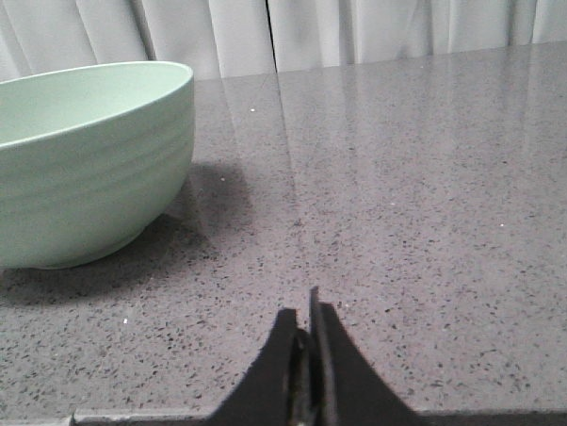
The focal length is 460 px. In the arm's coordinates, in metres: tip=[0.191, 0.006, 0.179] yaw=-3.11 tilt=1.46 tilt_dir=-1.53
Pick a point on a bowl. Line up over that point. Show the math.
Bowl: pixel (97, 139)
Spot straight below the gripper: below the picture
Gap right in the picture ≈ -0.096 m
Gap up in the picture ≈ 0.125 m
Picture right, in the arm's axes = (cos(yaw), sin(yaw)) = (cos(-3.11), sin(-3.11)) = (-1.000, -0.032)
Picture up, in the arm's axes = (-sin(yaw), cos(yaw)) = (0.032, -1.000)
Move = gap right · picture right + gap up · picture up = -0.096 · (-1.000, -0.032) + 0.125 · (0.032, -1.000) = (0.100, -0.122) m
Goal = tip + move = (0.191, 0.006) + (0.100, -0.122) = (0.291, -0.116) m
Distance to move = √(0.100² + (-0.122)²) = 0.158 m
Lined up already (within 0.02 m)? 0.158 ≥ 0.02, so no
